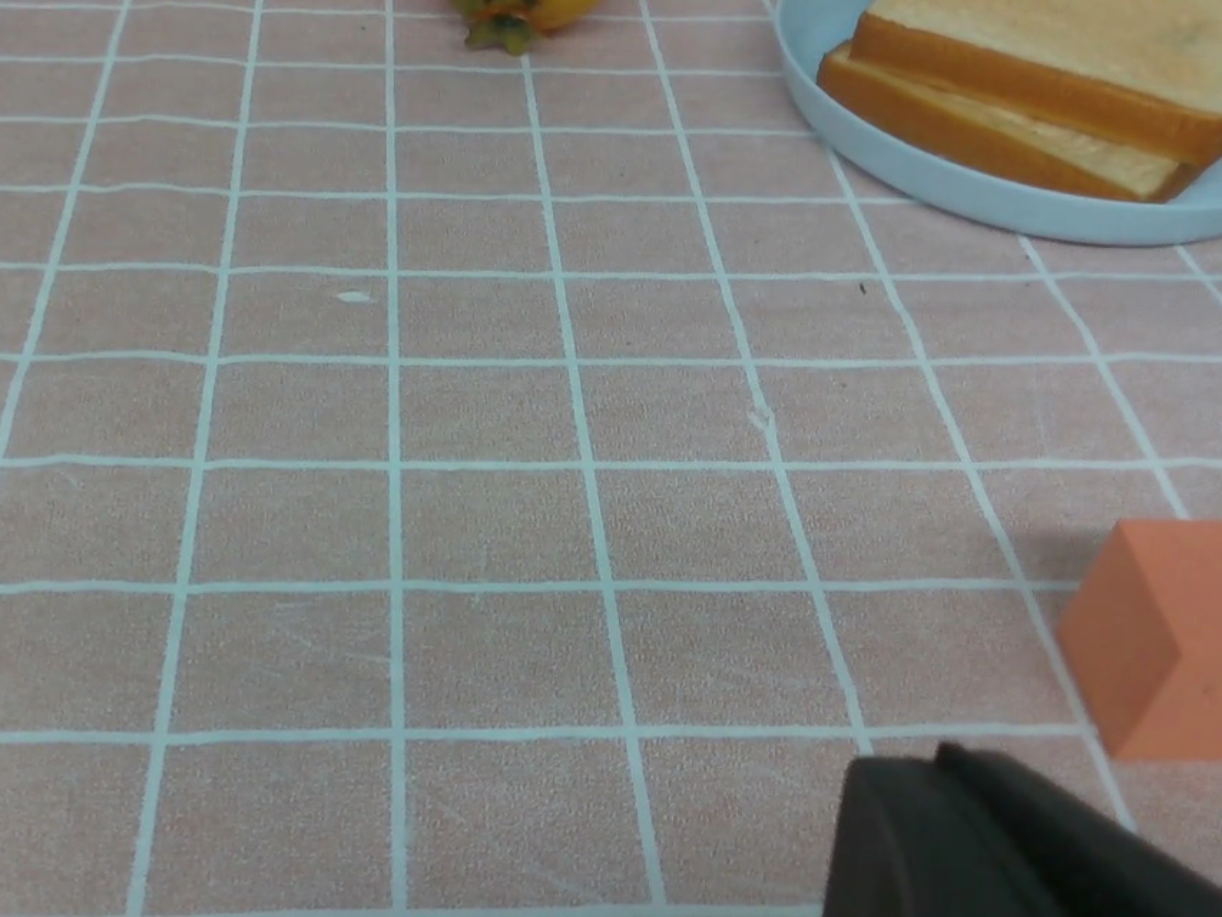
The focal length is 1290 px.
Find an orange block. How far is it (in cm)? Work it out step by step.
Position in the image: (1185, 642)
Endpoints: (1198, 520), (1198, 761)
Span in pixels = 761 - 520 = 241 px
Real span ≈ 4.9 cm
Distance from the camera = focal length * real span / span in pixels = 1290 * 4.9 / 241 = 26.2 cm
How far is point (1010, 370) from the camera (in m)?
0.351
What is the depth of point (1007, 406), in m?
0.341
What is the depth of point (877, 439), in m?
0.330
